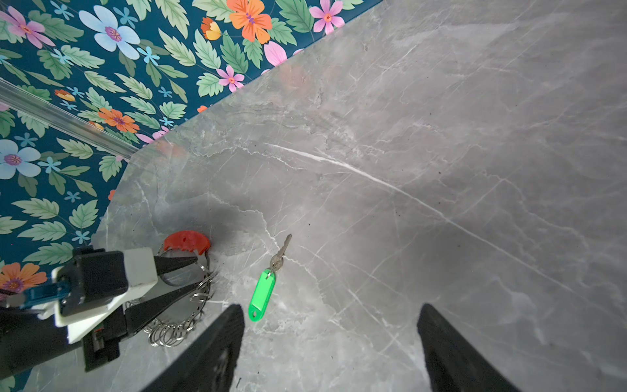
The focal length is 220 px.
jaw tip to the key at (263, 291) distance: 16.1 cm
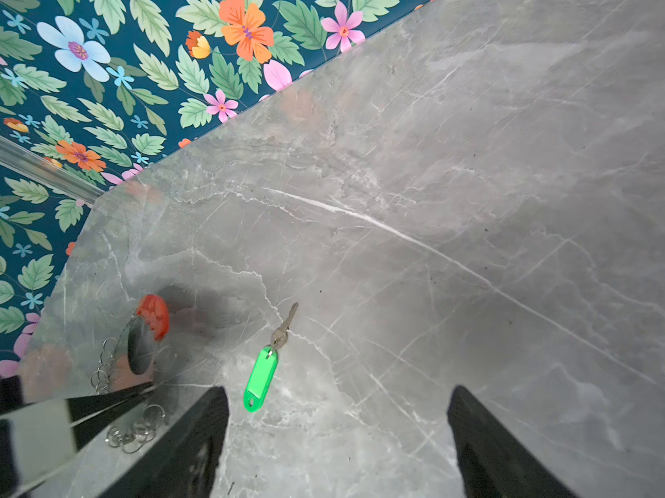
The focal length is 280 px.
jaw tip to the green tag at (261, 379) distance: 16.4 cm
